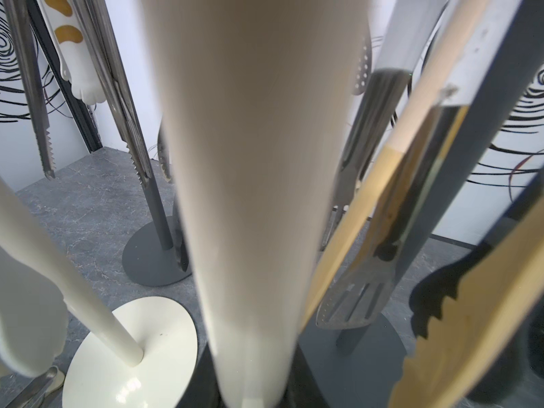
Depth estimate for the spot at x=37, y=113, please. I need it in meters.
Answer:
0.175 m.
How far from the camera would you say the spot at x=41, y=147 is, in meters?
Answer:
0.190 m.
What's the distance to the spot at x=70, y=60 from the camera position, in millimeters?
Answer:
176 mm.
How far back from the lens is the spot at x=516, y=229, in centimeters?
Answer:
7.2 cm.
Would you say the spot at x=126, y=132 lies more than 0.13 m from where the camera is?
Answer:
Yes.
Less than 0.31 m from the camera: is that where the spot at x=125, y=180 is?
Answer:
No.
